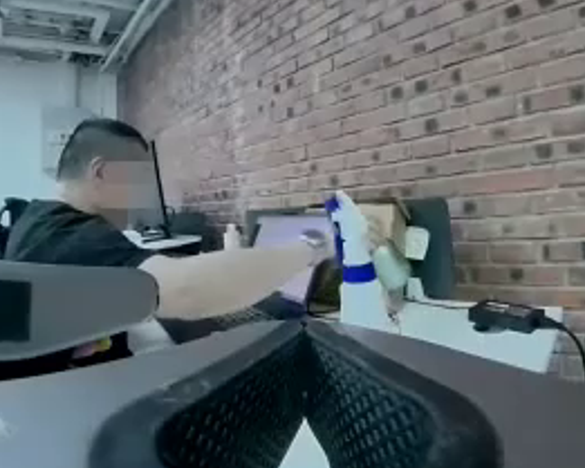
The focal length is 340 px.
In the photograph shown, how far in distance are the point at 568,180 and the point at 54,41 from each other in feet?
11.823

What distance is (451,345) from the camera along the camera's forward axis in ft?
1.899

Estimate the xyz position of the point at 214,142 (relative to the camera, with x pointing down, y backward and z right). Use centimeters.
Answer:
(-45.7, -166.4, -40.7)

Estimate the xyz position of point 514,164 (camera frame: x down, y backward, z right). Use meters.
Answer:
(-0.139, -0.690, 0.518)

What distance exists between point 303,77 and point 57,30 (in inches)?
114.17

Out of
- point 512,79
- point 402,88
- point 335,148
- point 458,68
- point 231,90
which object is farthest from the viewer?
point 231,90

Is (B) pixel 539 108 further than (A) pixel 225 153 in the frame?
No

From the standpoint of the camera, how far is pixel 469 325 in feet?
2.077

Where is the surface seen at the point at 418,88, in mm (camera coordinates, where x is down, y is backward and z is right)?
(-385, -823, 346)

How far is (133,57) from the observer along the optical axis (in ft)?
8.459

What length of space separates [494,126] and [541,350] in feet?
1.655

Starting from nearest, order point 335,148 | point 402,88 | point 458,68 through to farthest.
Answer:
point 458,68 → point 402,88 → point 335,148

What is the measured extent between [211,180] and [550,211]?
149.0 centimetres

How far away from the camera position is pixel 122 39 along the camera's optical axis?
229.4 cm

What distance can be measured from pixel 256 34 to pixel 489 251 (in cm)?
123.1

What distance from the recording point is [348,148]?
104.5 centimetres

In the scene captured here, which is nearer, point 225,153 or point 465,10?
point 465,10

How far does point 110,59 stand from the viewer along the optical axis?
8.572 feet

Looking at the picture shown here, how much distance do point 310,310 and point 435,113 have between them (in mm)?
595

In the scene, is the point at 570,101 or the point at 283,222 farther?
the point at 283,222

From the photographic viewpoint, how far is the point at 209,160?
171.8 cm

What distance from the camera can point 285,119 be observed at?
4.071 ft

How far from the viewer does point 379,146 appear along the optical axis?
3.142 feet
